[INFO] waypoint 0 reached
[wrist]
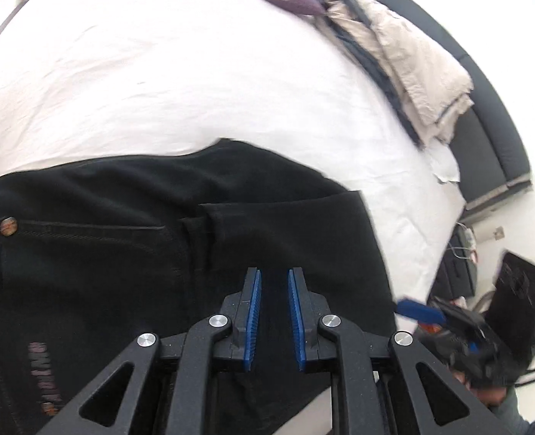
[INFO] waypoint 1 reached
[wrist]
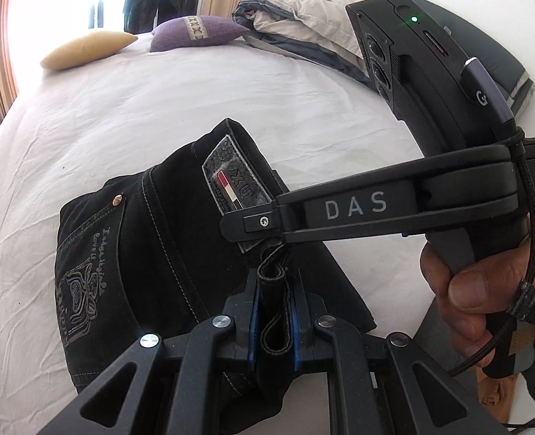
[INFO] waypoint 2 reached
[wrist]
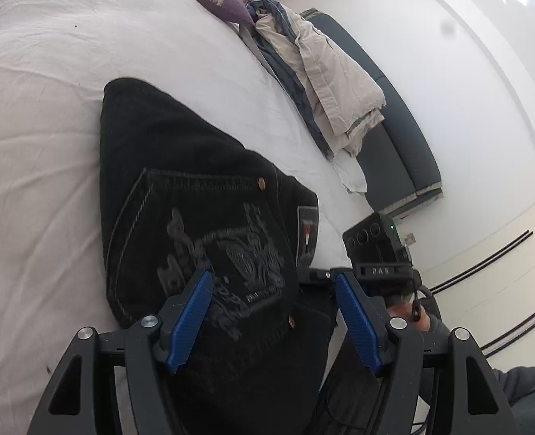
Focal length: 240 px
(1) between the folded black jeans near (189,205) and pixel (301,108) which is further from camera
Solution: pixel (301,108)
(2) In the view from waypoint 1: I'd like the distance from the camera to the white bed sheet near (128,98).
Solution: around 0.448 m
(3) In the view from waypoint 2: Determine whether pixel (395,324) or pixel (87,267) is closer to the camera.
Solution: pixel (395,324)
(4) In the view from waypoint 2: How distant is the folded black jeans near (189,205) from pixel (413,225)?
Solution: around 1.907 m
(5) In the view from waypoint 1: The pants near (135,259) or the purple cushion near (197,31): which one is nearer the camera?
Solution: the pants
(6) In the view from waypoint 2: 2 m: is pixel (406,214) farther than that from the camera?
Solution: no
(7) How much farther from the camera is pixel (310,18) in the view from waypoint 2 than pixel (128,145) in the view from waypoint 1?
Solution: 1.319 m
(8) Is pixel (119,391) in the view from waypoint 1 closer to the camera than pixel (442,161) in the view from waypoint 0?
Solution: yes
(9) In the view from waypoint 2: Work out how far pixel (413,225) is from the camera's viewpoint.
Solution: around 1.630 m
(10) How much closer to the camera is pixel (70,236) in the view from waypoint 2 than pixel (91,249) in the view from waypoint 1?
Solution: 0.075 m
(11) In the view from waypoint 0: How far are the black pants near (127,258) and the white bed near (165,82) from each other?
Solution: around 0.272 m
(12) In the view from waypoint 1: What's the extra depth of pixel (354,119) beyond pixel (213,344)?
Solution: around 0.532 m
